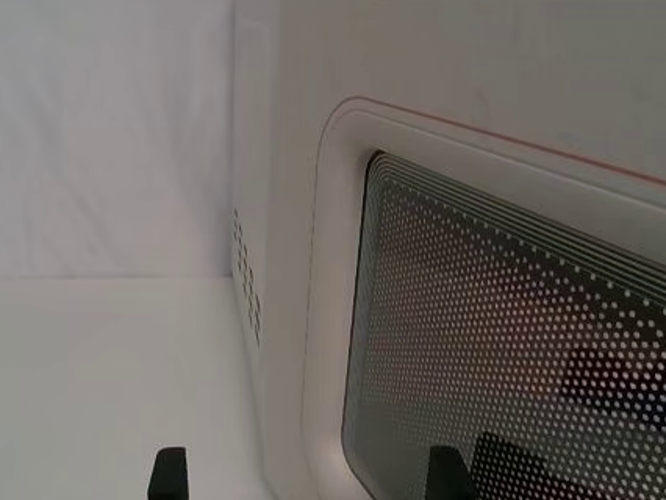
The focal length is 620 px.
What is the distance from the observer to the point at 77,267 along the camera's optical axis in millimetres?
533

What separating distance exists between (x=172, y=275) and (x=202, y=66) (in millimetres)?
187

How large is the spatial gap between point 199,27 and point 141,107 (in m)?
0.079

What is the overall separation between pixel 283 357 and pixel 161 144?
0.304 m

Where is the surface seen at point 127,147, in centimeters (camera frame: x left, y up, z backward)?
(17.2, 8.6, -50.5)

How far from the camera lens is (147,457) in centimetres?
33.6

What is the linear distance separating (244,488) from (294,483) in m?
0.039

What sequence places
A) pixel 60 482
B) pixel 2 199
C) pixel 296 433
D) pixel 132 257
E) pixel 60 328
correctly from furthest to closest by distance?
1. pixel 132 257
2. pixel 2 199
3. pixel 60 328
4. pixel 60 482
5. pixel 296 433

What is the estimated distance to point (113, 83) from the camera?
1.583 feet

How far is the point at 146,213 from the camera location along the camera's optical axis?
530 millimetres

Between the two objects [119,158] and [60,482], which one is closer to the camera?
[60,482]

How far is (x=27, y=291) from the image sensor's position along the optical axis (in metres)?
0.500

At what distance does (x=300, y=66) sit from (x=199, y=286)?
34.6cm

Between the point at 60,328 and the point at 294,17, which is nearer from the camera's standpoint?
the point at 294,17

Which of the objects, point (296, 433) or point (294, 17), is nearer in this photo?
point (294, 17)

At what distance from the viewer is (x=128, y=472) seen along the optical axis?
32.2cm

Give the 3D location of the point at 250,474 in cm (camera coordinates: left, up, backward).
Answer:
(4.4, -12.1, -33.0)

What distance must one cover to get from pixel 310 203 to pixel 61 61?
334 mm

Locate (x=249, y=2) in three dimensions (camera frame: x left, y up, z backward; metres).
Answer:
(0.053, 0.156, -0.387)

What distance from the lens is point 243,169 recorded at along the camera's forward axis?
44.1cm

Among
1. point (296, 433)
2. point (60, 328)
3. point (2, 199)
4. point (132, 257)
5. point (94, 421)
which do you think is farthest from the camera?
point (132, 257)

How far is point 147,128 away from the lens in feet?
1.650

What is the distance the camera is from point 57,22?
1.494 ft
